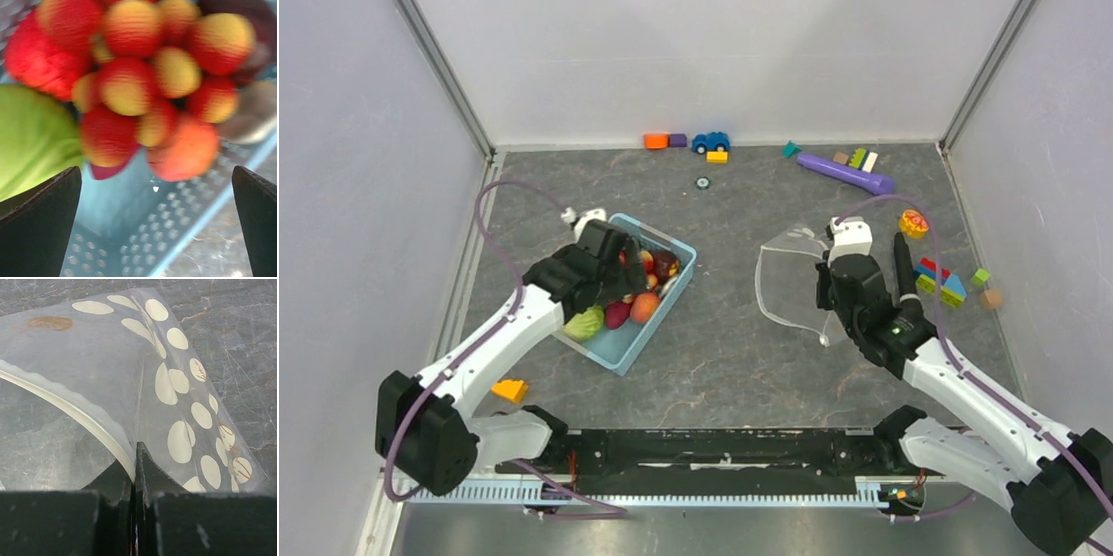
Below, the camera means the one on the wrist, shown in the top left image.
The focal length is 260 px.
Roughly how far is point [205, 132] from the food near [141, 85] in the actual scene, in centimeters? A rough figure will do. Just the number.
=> 7
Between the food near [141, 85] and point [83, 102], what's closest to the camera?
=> food near [141, 85]
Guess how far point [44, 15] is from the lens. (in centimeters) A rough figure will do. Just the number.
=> 16
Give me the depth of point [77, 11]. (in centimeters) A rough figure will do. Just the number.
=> 16
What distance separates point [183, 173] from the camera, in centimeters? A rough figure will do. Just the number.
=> 21
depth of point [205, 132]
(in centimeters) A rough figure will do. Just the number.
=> 20
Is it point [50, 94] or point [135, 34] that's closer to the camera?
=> point [135, 34]
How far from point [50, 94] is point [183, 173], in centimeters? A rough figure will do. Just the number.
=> 12
